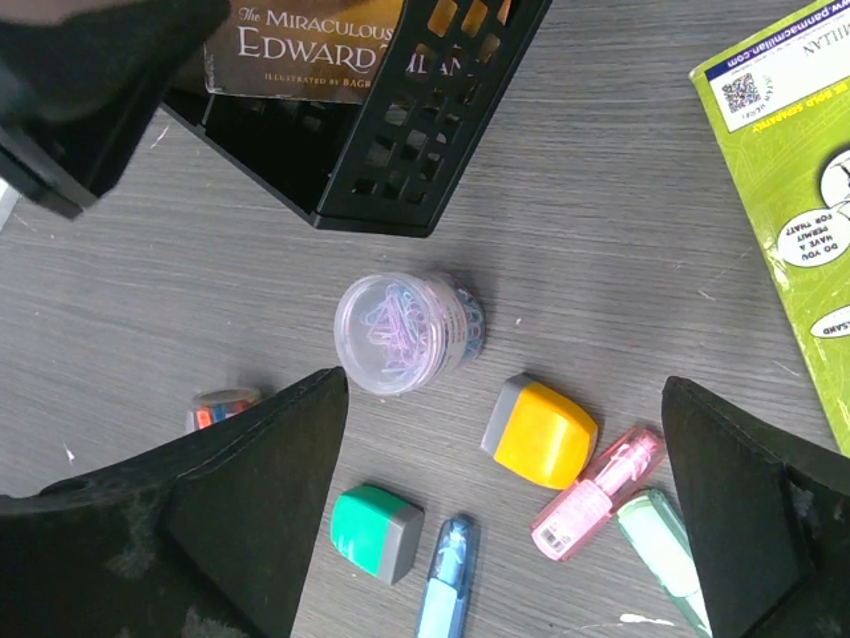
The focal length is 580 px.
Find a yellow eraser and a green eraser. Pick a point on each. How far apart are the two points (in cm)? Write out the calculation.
Yellow eraser: at (542, 432), depth ≈ 28.0 cm
Green eraser: at (377, 521), depth ≈ 32.9 cm
Offset across the image ≈ 11.0 cm
Depth offset = 32.9 − 28.0 = 4.9 cm
Distance = √(offset across the image² + depth offset²) = √(11.0² + 4.9²) = 12.0 cm
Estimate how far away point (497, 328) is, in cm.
31.2
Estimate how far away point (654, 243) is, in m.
0.274
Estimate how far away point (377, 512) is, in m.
0.330
